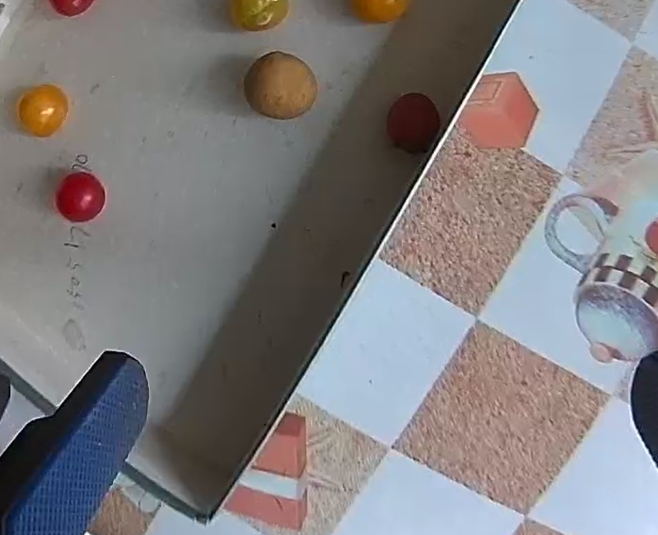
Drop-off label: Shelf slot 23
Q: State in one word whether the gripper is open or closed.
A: Open
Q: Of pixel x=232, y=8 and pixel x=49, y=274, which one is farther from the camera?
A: pixel x=49, y=274
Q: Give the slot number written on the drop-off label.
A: Slot 23
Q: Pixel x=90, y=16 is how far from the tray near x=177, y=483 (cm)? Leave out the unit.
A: 19.6
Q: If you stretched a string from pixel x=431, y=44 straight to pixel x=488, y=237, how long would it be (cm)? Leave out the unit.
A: 7.6
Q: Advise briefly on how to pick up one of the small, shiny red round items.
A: Grip gently to avoid squashing it.
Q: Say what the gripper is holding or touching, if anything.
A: The gripper isn't holding anything.
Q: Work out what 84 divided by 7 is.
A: 84 divided by 7 is 12.
